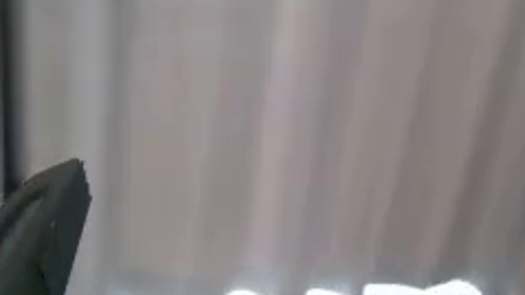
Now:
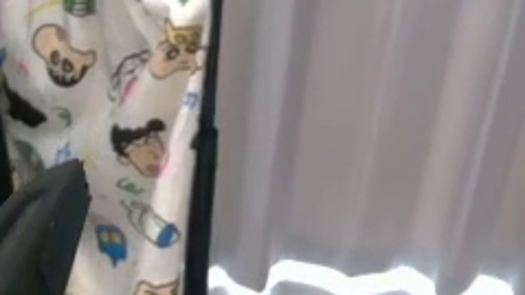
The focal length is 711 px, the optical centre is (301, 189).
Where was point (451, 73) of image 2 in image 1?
[270, 100]
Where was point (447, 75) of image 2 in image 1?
[266, 102]
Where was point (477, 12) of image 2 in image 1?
[290, 39]
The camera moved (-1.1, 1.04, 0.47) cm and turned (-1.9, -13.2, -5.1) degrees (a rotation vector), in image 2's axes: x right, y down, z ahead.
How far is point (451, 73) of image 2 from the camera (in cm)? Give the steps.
Match in image 1: (270, 100)
Lens distortion: small
Corrected for the turn = (270, 100) rotated by (1.9, 13.2, 5.1) degrees = (445, 79)
Parallax in x = 445 - 451 = -6 px, too small to triangulate
Estimated depth ~ 146.2 cm
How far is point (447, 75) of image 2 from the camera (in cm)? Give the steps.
Match in image 1: (266, 102)
Lens distortion: small
Corrected for the turn = (266, 102) rotated by (1.9, 13.2, 5.1) degrees = (440, 81)
Parallax in x = 440 - 447 = -7 px, too small to triangulate
Estimated depth ~ 146.4 cm
